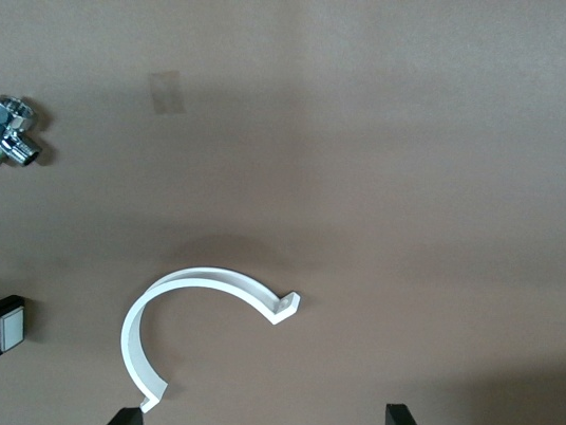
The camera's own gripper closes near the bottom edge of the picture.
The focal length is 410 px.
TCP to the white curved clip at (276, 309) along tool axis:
18.9 centimeters.
